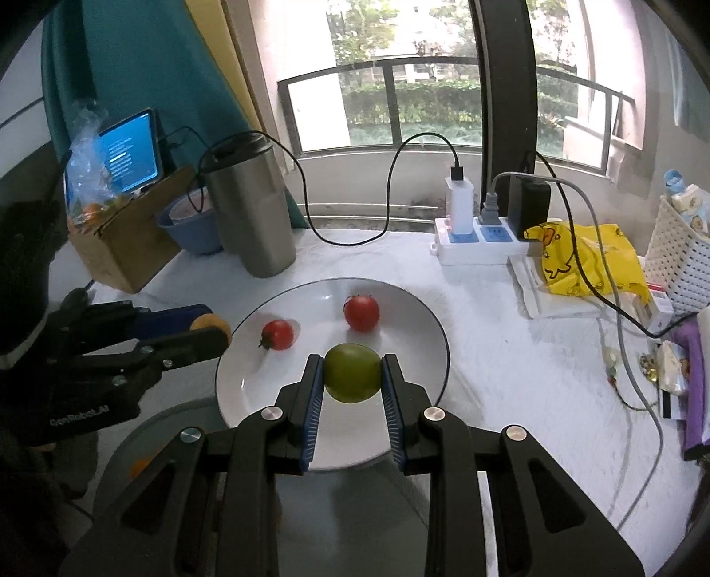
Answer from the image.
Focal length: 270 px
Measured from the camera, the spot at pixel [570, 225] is 17.1 cm away.
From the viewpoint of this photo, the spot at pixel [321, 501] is 13.5 cm away.
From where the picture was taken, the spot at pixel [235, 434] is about 6.7 cm away.
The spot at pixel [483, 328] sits 22.0 cm from the camera.
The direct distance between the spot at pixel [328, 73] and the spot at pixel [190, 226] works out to 169.3 cm.
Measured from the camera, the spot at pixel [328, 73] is 137.9 cm away.
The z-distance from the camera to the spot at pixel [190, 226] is 33.2 cm.
